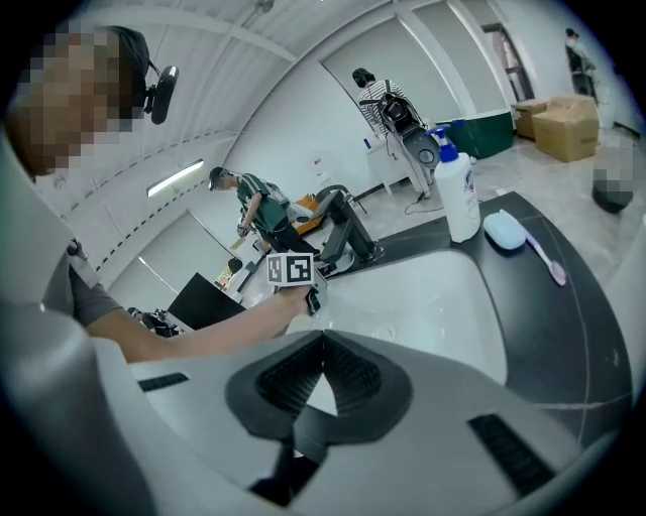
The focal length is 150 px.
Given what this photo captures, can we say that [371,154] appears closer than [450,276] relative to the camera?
No

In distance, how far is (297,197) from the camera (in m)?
3.11

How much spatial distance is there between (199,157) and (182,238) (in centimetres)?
195.1

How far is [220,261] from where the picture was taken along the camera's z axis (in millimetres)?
3613

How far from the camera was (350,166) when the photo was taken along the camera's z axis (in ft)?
7.97

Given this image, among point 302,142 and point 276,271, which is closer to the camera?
point 276,271

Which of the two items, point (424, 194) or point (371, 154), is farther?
point (371, 154)

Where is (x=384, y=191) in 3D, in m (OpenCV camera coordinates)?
(1.005, -1.097, 2.351)

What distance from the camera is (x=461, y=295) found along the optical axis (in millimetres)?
218

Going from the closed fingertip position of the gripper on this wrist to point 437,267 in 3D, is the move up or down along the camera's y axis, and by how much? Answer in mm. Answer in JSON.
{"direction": "up", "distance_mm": 33}

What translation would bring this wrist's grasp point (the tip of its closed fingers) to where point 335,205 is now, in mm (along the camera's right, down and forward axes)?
(29, -150, 167)

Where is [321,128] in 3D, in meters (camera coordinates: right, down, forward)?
(-0.040, -2.143, 2.098)

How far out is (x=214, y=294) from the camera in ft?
3.00

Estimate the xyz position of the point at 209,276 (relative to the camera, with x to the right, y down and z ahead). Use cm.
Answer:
(-287.9, 48.4, 332.0)

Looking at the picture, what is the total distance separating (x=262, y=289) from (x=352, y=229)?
2962 millimetres

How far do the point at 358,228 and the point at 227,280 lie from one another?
4188 millimetres

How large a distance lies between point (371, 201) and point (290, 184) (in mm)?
1688

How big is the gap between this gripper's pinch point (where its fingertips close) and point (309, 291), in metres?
0.22

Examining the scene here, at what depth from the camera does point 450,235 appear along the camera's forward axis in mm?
256

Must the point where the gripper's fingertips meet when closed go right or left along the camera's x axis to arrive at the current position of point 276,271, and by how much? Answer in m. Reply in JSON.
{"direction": "left", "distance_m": 0.085}

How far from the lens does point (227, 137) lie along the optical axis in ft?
7.05

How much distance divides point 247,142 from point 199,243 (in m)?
2.67

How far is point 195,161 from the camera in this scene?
73.25 inches

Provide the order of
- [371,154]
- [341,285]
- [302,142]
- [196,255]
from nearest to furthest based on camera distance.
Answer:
[341,285], [371,154], [302,142], [196,255]

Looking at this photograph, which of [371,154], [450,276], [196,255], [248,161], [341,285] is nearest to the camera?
[450,276]

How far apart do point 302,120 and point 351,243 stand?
2.89 m

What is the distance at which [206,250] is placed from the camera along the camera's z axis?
3.38 metres
